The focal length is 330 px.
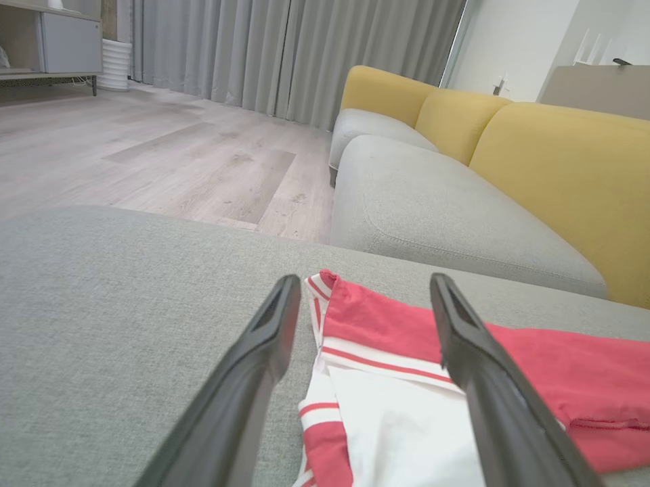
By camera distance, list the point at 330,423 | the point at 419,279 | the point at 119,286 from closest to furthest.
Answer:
the point at 330,423 < the point at 119,286 < the point at 419,279

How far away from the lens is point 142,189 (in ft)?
4.28

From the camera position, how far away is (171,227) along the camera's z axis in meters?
0.38

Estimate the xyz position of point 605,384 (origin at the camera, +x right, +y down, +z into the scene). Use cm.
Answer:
(21.3, 10.7, 22.0)

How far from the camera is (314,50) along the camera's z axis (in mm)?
3182

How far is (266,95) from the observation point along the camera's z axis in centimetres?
337.4

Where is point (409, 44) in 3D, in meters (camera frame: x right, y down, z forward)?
(0.800, -1.891, 3.115)

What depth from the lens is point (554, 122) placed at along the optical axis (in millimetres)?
1008

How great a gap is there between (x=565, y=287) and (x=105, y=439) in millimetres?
718

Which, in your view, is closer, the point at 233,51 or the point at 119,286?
the point at 119,286

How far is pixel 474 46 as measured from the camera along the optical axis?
253.2 cm

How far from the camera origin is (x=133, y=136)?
183.6 cm

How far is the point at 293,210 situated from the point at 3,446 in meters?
1.30

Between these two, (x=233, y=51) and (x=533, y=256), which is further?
(x=233, y=51)

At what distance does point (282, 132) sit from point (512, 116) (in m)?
1.91

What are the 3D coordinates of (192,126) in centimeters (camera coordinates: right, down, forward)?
(-86.1, -76.6, 229.5)

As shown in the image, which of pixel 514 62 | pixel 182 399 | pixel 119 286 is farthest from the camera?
pixel 514 62

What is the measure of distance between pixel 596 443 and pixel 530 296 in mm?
233

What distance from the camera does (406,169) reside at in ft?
3.06

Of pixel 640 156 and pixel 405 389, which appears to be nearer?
pixel 405 389

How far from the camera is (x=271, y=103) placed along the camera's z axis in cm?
339.2

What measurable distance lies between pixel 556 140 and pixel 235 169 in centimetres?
139.3

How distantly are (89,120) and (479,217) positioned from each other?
210.9cm
